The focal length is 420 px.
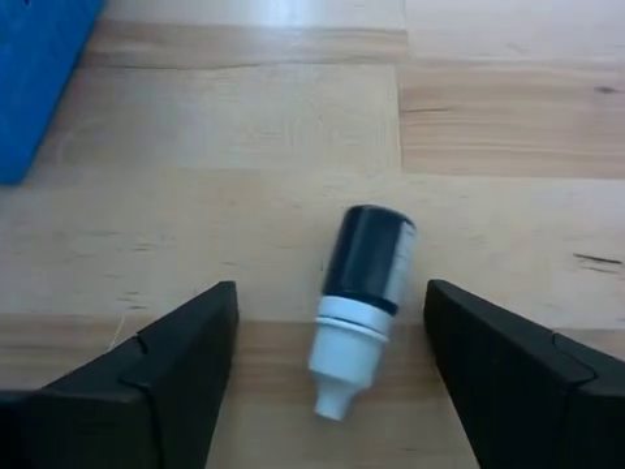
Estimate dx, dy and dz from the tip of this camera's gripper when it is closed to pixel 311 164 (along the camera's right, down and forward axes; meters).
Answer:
(-0.007, -0.038, 0.010)

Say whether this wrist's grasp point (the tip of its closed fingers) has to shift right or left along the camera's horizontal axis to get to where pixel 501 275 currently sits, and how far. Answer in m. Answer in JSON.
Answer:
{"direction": "right", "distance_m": 0.042}

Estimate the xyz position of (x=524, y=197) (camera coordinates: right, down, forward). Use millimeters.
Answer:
(58, -10, 118)

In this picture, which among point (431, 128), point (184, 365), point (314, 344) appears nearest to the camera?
point (184, 365)

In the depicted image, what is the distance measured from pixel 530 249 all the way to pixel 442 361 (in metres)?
0.041

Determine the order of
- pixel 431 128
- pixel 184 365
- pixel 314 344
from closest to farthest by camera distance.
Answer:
pixel 184 365 < pixel 314 344 < pixel 431 128

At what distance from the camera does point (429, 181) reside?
0.119 m

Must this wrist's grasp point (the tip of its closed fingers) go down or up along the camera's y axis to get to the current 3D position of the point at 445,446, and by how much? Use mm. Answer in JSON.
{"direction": "down", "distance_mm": 29}

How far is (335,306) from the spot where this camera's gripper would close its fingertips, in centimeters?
1.8

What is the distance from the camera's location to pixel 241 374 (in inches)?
3.92

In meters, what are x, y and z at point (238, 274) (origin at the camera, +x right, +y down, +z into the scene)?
(-0.019, 0.010, 0.108)

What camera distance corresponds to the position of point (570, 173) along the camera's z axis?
4.77 inches

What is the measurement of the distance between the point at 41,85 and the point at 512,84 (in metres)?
0.137

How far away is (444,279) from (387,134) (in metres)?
0.045

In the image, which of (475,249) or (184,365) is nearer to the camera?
(184,365)

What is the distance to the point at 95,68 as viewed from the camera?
12.9cm

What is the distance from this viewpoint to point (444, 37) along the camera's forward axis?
137 mm

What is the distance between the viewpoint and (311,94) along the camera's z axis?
128 mm

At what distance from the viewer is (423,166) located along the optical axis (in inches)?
4.74

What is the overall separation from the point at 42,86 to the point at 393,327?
114 mm

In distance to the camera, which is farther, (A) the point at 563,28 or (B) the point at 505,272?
(A) the point at 563,28

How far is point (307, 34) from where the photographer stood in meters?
0.136

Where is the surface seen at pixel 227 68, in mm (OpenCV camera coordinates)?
(-27, -52, 131)

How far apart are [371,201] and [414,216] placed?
0.040 feet

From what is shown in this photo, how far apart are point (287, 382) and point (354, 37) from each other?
10.7cm

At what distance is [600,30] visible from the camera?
0.140 m

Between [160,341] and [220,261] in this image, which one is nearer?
[160,341]
